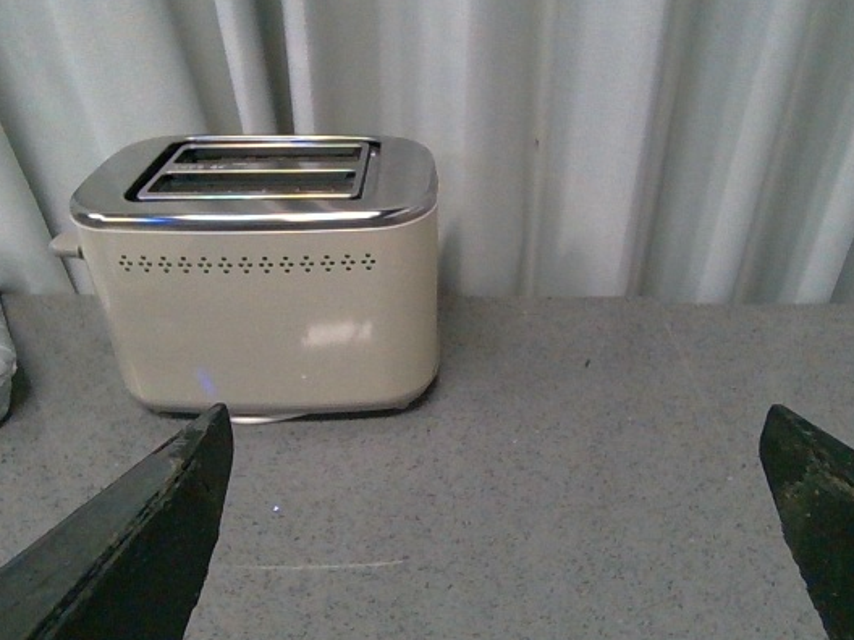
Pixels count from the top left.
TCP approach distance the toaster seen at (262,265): 0.290 m.
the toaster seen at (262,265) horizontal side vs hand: Left.
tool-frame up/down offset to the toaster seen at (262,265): 0.133 m down.
